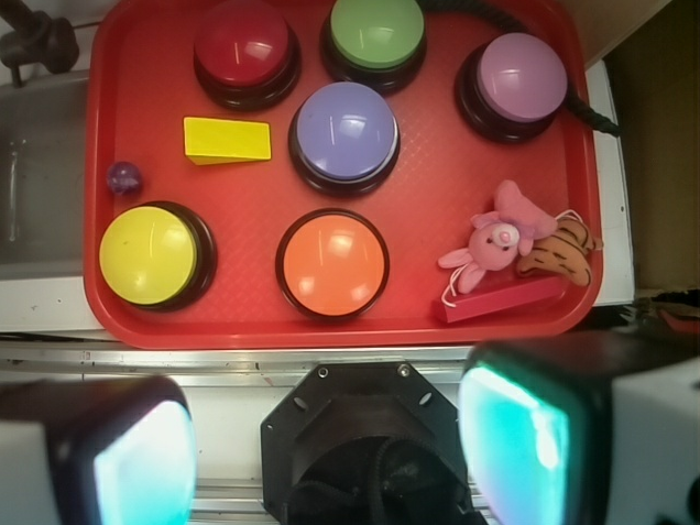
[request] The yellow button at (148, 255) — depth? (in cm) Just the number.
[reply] 23.4
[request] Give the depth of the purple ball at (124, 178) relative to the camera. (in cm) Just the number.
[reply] 26.5
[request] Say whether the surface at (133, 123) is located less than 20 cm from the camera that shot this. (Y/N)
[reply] N
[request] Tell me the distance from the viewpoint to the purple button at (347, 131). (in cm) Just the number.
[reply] 25.9
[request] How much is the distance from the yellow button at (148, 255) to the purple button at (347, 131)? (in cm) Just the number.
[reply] 16.2
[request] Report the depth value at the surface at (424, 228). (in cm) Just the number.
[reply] 29.0
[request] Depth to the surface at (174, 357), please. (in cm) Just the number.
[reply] 26.6
